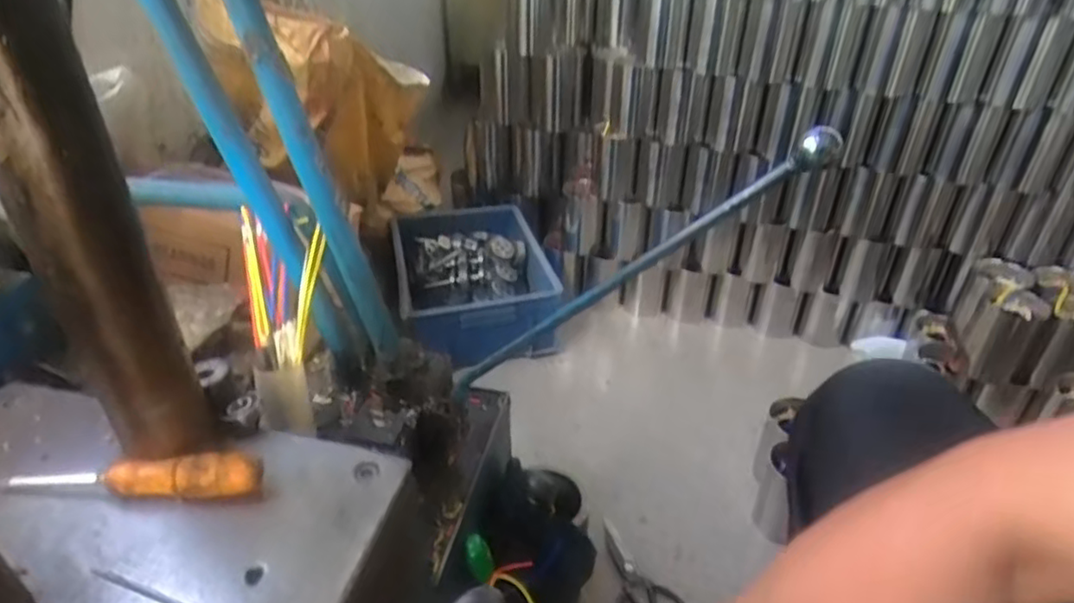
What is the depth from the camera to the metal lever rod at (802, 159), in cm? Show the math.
Opposite edges: (454, 377), (840, 133)
Actual span across the line of sight ~ 37.5 cm
Span in the image = sqrt((840 - 454)**2 + (377 - 133)**2) = 457 px
Focal length ~ 660 px
Distance = focal length * actual span / span in the image = 660 * 37.5 / 457 = 54.2 cm
